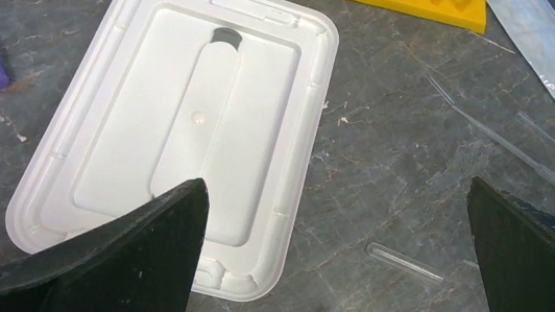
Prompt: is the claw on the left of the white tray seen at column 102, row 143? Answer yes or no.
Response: No

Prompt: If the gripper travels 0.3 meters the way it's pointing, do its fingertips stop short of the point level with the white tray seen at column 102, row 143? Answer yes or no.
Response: No

